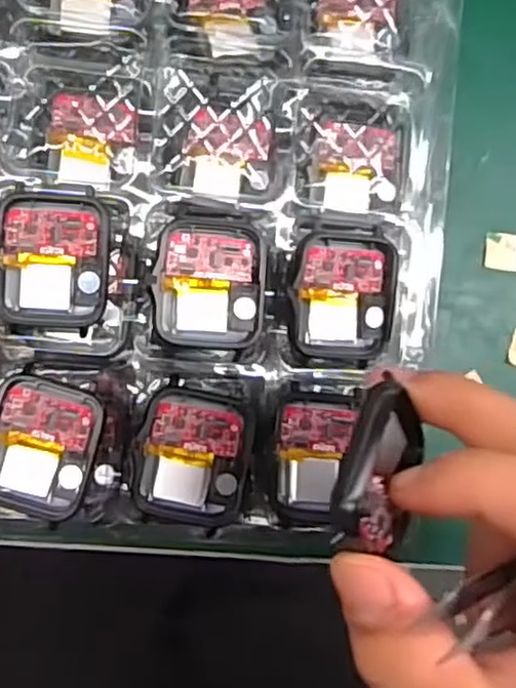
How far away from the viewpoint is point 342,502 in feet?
0.575

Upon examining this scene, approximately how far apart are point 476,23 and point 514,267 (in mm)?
104

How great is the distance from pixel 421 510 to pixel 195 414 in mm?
84

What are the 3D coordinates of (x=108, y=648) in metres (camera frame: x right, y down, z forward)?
(-0.081, 0.159, 0.377)

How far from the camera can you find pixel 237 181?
10.14 inches

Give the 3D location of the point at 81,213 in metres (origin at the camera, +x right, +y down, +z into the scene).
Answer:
(-0.058, -0.043, 0.224)

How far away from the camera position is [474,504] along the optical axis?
0.586ft

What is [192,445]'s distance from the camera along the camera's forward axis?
0.242 meters

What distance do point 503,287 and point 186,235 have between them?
146 mm

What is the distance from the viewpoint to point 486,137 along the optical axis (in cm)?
30.8

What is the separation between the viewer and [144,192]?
0.230m

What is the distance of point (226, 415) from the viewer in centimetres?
24.4

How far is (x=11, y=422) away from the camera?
0.744 feet

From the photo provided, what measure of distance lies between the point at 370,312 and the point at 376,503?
0.276 feet

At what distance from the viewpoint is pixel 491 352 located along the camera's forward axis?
0.310m

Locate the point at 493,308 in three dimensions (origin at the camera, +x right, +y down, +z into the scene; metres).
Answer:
(0.094, -0.016, 0.311)
